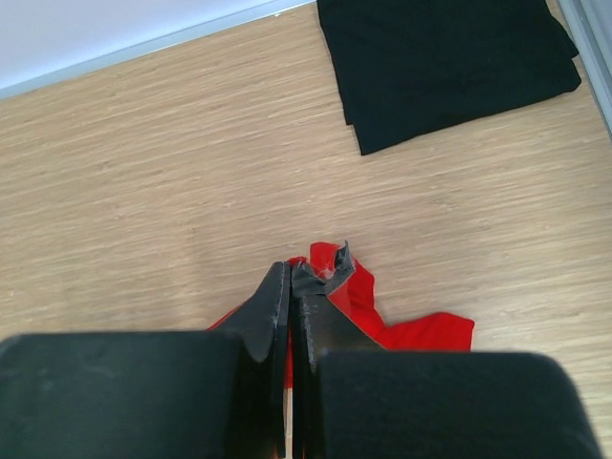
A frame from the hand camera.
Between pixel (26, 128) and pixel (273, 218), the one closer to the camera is pixel (273, 218).
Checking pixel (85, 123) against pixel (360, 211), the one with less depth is pixel (360, 211).
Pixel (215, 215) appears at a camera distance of 515 millimetres.
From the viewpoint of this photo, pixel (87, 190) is 566 millimetres away.
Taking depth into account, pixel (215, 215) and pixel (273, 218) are 78 millimetres apart.
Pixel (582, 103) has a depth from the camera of 448 millimetres.
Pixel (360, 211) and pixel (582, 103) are 268 millimetres apart.
